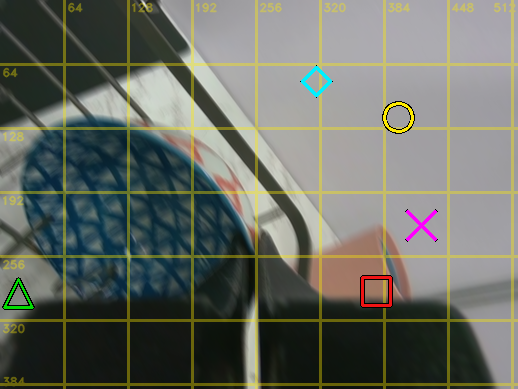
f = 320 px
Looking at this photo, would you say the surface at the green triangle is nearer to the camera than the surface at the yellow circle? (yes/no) Yes.
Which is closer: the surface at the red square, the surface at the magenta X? The surface at the red square.
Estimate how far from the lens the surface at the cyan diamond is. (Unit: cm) 42.7cm.
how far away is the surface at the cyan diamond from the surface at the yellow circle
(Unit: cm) 12.4cm.
